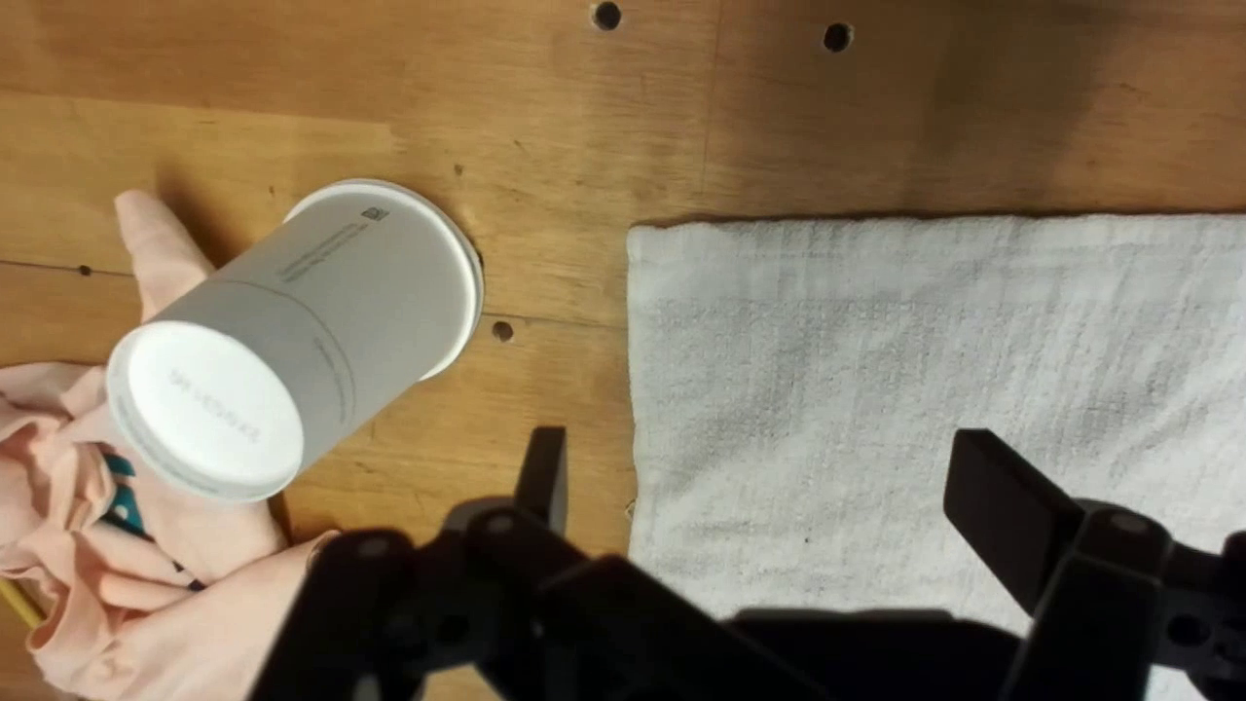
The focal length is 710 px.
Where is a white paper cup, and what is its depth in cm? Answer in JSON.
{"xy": [331, 319], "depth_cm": 22.4}
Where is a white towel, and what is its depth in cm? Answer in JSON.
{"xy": [837, 339], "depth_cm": 29.1}
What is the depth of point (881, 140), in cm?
26.0
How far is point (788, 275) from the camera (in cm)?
28.3
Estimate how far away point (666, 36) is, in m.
0.255
